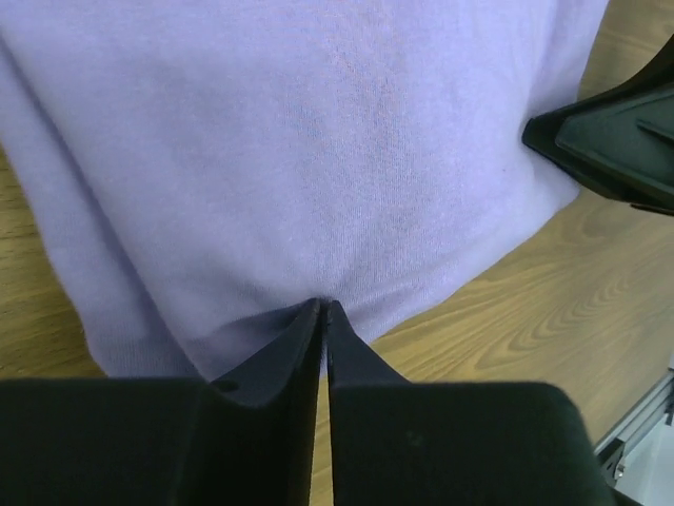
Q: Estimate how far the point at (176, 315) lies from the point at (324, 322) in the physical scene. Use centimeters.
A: approx 4.4 cm
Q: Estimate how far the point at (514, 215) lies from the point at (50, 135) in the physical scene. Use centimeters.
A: approx 19.4 cm
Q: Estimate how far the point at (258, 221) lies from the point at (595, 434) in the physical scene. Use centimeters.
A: approx 48.0 cm
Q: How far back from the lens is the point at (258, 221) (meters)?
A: Around 0.123 m.
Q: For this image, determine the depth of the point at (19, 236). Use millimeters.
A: I'd estimate 100 mm.
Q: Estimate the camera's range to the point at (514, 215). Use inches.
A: Close to 8.3 in.
